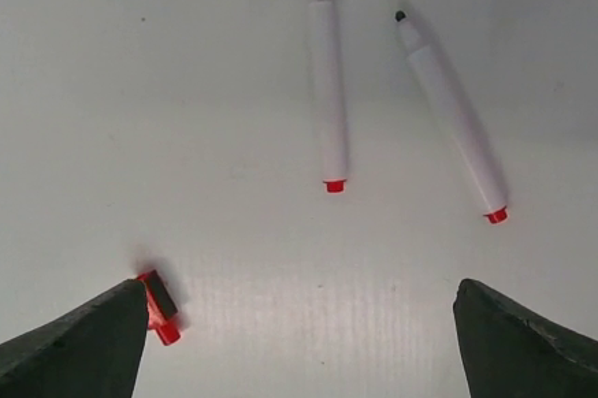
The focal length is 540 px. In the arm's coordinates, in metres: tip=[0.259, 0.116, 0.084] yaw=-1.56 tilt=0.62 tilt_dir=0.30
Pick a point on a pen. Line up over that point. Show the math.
Pen: pixel (449, 110)
Spot straight below the gripper: (337, 212)
Gap right in the picture ≈ 0.041 m
Gap up in the picture ≈ 0.043 m
Picture right, in the arm's axes = (cos(yaw), sin(yaw)) = (cos(-1.56), sin(-1.56)) = (0.011, -1.000)
Picture up, in the arm's axes = (-sin(yaw), cos(yaw)) = (1.000, 0.011)
Move = gap right · picture right + gap up · picture up = 0.041 · (0.011, -1.000) + 0.043 · (1.000, 0.011) = (0.043, -0.041) m
Goal = tip + move = (0.259, 0.116) + (0.043, -0.041) = (0.302, 0.075) m
Length of the move = √(0.043² + (-0.041)²) = 0.059 m
Lined up before the move (within 0.02 m)? 0.059 ≥ 0.02, so no
